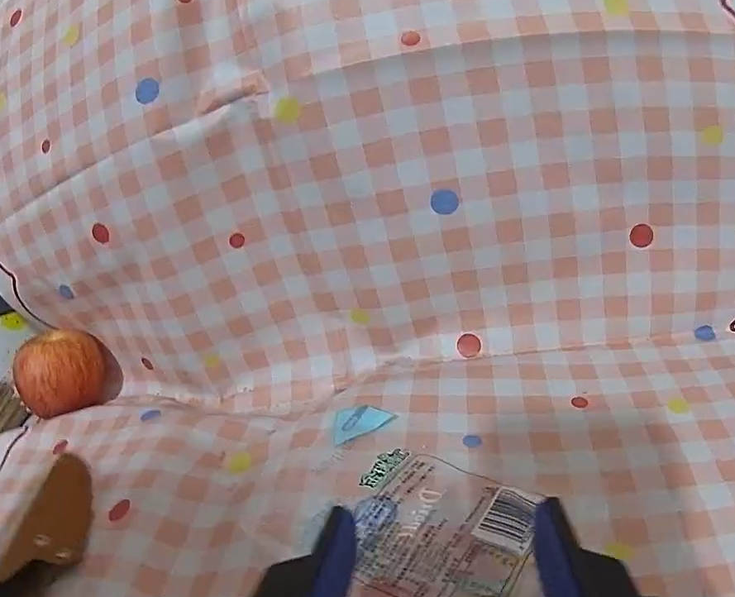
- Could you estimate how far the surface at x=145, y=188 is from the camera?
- 11.2 inches
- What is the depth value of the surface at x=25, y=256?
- 13.2 inches
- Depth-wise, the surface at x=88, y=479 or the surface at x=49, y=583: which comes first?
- The surface at x=49, y=583
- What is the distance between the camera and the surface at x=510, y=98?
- 9.8 inches
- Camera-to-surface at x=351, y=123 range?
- 10.5 inches
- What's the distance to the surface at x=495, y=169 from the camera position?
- 10.5 inches
